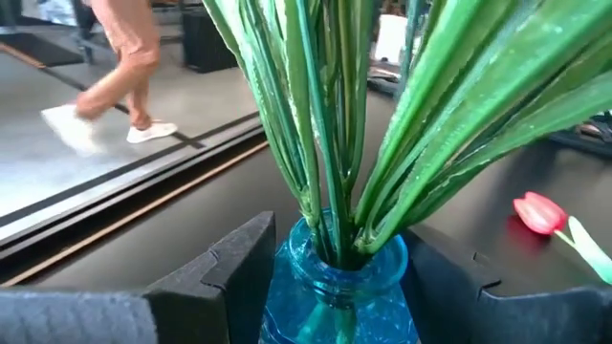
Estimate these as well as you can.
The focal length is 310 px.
**Could you estimate how far the spot at (526, 228) is from the camera in centimeters? Number only.**
31.1

**I'd like the distance from the camera to the spot at (367, 326). (in centimeters) Number only.**
8.9

**The spot at (526, 228) is how far from the spot at (242, 200) in centimeters? Number only.**
28.6

**How far into the scene is the spot at (237, 300), counting from the camera in centimeters? Number only.**
6.4

**What distance separates the spot at (574, 235) from the camera in centimeters? Number only.**
29.0

**How far is the spot at (115, 211) from where the picture was taken in centimeters? Number only.**
26.2

**how far away is the spot at (260, 137) from the camera in this shot
(in centimeters) Number only.**
39.7

**How far away from the viewer does the spot at (242, 200) sit in centimeters? Number only.**
29.3

